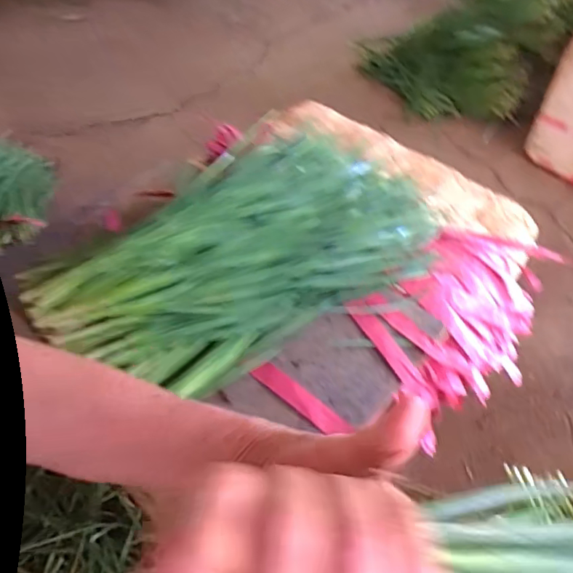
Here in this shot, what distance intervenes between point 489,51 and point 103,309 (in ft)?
3.872

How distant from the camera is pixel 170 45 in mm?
1546

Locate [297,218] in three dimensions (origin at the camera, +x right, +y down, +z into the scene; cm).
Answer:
(1.2, -7.3, 54.6)

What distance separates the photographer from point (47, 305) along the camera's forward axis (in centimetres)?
43.1

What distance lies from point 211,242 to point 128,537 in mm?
409

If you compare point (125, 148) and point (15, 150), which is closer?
point (15, 150)

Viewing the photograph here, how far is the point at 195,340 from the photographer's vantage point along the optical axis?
44.5 cm

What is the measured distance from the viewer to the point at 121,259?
0.458 meters

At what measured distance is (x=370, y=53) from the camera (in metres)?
1.469

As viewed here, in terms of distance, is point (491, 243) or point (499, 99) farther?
point (499, 99)

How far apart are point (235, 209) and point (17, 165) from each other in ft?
2.493

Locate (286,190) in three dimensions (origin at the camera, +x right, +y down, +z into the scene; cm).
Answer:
(0.0, -10.8, 56.6)

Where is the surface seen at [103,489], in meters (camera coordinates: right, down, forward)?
(-0.241, 0.268, 0.666)

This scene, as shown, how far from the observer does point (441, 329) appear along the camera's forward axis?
1.698 ft

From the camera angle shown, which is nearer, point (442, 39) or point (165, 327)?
point (165, 327)

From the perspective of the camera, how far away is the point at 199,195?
0.530m

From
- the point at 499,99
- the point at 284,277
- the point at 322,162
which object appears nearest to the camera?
the point at 284,277

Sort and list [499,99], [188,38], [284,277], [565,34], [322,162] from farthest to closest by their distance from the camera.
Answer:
[188,38] > [499,99] > [565,34] > [322,162] > [284,277]

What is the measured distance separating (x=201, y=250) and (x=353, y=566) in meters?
0.375

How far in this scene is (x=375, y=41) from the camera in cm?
153.5

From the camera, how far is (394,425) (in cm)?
20.8

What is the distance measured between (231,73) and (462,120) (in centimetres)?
68.9

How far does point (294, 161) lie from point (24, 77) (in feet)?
4.545
